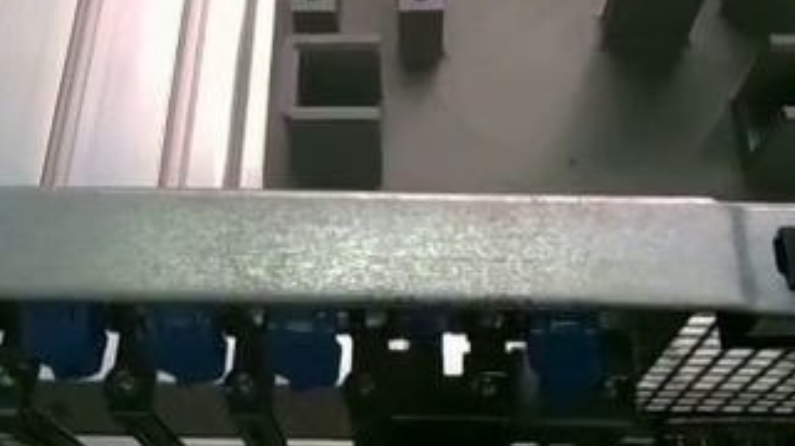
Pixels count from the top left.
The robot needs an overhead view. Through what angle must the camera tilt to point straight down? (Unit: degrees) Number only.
26
